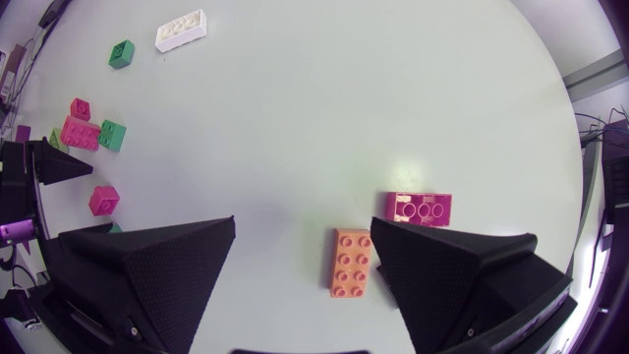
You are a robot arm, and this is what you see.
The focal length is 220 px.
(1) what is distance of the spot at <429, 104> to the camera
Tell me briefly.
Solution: Roughly 21.0 cm.
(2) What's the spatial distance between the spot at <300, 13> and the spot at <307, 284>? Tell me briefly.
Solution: About 29.3 cm.
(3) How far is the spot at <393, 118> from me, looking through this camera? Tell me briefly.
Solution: Its depth is about 20.7 cm.
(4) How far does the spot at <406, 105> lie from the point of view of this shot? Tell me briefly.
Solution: I'd estimate 20.9 cm.
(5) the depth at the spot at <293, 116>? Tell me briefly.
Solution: The camera is 20.7 cm from the spot at <293, 116>.
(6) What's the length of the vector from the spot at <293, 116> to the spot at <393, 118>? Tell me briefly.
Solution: 9.9 cm or so.
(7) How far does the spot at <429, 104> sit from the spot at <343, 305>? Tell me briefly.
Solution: roughly 22.8 cm
